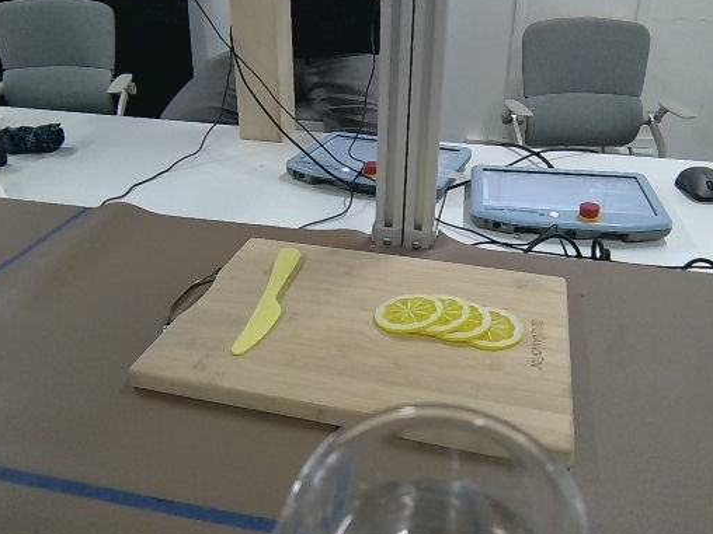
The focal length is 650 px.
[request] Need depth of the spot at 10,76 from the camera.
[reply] 97.1 inches.
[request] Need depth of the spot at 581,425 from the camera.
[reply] 18.6 inches.
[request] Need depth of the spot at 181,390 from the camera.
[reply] 19.5 inches.
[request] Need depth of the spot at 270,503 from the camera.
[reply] 16.2 inches.
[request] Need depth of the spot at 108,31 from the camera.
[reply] 96.5 inches.
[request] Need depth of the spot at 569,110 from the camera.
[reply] 86.4 inches.
